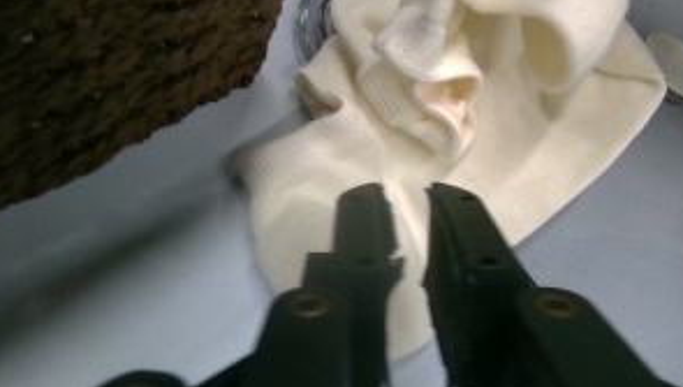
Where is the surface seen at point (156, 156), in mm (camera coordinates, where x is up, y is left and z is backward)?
(10, 49, -134)

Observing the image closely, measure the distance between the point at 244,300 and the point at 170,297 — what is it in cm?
1.8

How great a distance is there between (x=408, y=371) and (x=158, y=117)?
0.092 m

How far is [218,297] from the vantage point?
0.126 m

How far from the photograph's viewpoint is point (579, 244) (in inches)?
6.66

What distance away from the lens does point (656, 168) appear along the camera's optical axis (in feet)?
0.646

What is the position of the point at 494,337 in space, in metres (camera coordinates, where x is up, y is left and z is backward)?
(-0.019, -0.020, -0.065)

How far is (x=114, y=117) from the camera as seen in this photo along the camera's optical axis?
11.3 centimetres

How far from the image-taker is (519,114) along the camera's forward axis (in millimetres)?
146

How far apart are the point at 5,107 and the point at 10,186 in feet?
0.071

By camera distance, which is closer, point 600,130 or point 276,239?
point 276,239

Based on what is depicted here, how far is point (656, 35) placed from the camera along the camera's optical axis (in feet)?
0.725

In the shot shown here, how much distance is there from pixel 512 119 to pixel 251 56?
76 mm

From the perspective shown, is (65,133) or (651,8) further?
(651,8)

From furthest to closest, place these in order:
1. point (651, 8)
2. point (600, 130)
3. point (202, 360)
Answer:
point (651, 8), point (600, 130), point (202, 360)

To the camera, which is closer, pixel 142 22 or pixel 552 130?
pixel 142 22

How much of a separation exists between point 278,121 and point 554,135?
0.083 meters

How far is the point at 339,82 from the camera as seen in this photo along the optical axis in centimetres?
13.4

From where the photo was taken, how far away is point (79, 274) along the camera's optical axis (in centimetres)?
11.8

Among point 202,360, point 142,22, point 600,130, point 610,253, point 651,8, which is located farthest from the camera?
point 651,8

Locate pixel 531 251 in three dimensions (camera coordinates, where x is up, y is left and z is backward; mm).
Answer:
(-19, -62, -161)

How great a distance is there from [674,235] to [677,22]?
0.124m

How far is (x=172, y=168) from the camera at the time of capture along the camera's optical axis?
0.439 ft
